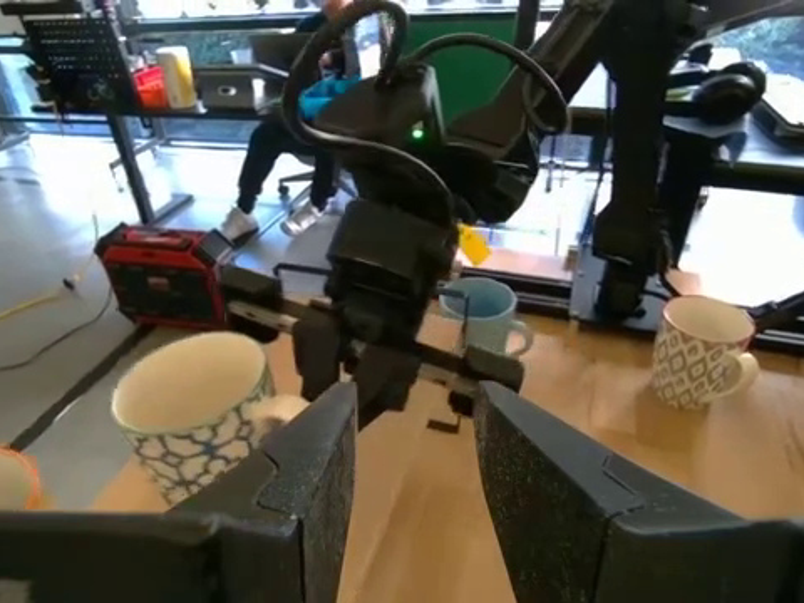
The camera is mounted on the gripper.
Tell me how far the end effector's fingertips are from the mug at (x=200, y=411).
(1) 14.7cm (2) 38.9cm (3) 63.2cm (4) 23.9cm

4

